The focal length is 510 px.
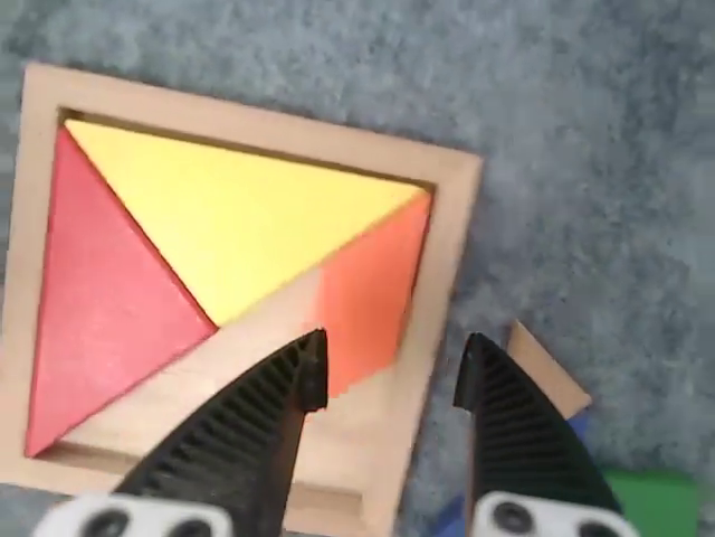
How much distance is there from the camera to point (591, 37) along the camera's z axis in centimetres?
13.7

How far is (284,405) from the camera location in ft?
0.315

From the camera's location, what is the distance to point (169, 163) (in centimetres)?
13.3

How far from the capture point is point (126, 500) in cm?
7.2

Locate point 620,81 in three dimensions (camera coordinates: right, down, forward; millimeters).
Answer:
(73, -49, 139)

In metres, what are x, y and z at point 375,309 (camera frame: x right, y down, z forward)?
(0.007, 0.013, 0.140)

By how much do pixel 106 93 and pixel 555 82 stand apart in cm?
11.9

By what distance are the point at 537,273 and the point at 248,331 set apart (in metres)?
0.086

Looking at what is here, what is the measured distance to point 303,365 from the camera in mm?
106

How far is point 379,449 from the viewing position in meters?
0.152

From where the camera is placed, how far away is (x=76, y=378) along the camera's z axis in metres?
0.144

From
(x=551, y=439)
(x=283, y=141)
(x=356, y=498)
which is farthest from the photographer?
(x=356, y=498)

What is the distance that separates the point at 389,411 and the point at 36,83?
0.129m

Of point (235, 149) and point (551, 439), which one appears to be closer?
point (551, 439)

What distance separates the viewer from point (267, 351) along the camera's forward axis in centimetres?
14.9

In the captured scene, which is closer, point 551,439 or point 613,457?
point 551,439

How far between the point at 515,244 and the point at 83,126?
0.121 meters

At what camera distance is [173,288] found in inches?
5.46

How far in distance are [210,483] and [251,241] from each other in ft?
0.232

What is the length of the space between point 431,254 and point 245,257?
0.166 feet

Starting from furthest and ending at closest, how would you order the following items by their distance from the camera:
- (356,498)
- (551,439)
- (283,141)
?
(356,498), (283,141), (551,439)

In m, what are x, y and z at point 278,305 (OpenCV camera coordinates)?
(-0.021, 0.013, 0.146)

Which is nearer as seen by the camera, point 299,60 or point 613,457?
point 299,60
